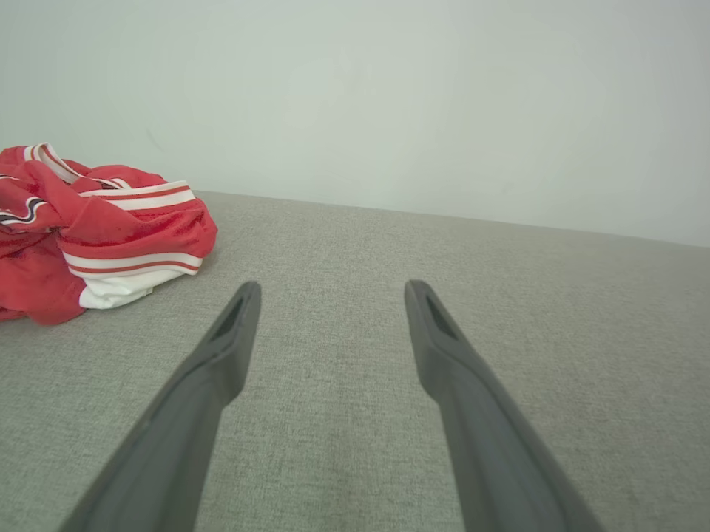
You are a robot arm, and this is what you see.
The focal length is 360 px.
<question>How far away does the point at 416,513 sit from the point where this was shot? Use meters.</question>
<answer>0.163</answer>
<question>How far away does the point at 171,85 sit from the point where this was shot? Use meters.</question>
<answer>0.534</answer>
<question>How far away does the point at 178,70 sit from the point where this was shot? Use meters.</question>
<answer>0.525</answer>
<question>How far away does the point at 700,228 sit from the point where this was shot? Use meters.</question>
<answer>0.653</answer>
